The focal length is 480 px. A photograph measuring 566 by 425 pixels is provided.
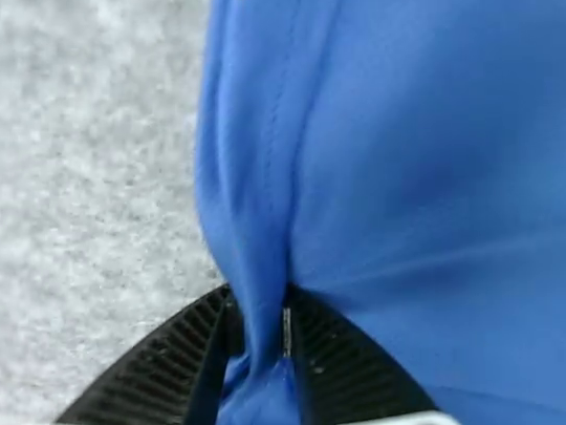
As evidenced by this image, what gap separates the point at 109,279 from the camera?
11.0 cm

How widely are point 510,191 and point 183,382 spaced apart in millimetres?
72

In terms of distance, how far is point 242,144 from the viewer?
0.290ft

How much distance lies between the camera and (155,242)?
10.4 cm

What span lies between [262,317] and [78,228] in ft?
0.150

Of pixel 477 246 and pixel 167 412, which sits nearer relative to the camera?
pixel 167 412

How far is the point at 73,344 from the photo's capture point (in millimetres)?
123

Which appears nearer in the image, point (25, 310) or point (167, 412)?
point (167, 412)

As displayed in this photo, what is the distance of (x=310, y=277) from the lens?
0.110m

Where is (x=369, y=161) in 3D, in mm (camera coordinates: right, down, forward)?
(16, -10, 90)

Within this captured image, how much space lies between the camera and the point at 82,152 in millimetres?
93

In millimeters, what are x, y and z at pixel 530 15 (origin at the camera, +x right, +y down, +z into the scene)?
(38, -31, 75)

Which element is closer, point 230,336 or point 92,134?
point 92,134

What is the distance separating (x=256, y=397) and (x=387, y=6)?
0.098 meters

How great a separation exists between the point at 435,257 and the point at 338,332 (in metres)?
0.026

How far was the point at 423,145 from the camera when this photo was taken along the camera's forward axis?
0.088 meters

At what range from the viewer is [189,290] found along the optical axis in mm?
111

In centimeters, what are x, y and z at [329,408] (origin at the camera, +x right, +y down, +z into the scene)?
(0.8, 3.3, 8.2)

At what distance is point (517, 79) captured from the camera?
81mm

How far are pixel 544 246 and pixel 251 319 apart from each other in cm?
6.5
